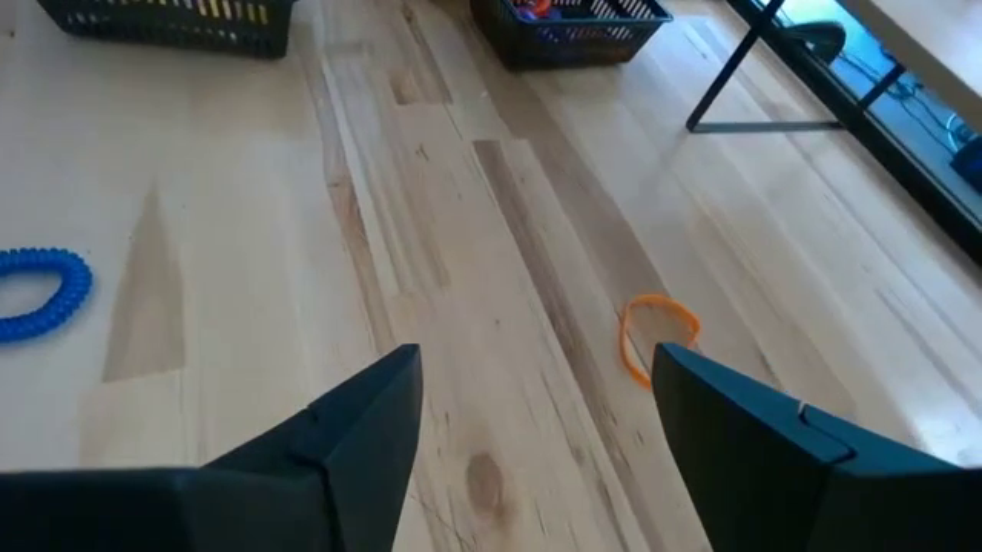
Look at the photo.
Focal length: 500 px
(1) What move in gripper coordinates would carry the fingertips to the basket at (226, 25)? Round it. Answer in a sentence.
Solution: The fingertips will meet the basket at (226, 25) after a gripper-frame move of 19 centimetres to the left, 9 centimetres up and 26 centimetres forward.
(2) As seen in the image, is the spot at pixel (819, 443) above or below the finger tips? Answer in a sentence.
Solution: In the image, the spot at pixel (819, 443) is below the finger tips.
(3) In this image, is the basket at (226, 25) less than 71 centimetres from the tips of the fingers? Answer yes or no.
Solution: yes
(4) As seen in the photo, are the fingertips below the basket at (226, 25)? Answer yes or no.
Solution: Yes.
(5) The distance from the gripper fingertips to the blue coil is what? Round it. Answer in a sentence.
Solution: The gap from the gripper tips to the blue coil is around 25 centimetres.
